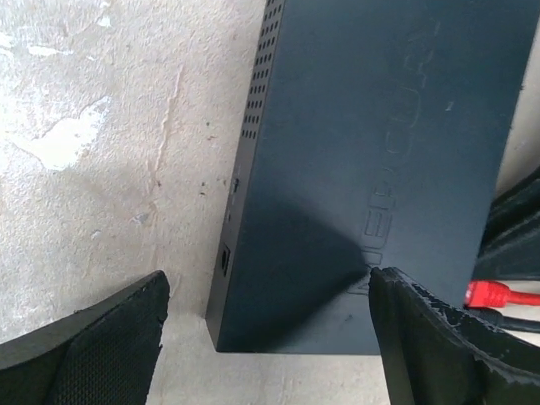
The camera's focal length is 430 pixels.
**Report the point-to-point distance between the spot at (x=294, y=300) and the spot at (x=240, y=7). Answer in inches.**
approximately 4.0in

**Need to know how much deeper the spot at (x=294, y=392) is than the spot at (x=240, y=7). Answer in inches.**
approximately 1.5in

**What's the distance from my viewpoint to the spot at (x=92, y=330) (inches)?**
approximately 3.6in

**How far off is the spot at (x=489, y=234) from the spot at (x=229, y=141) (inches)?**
approximately 4.4in

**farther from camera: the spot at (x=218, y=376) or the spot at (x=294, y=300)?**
the spot at (x=218, y=376)

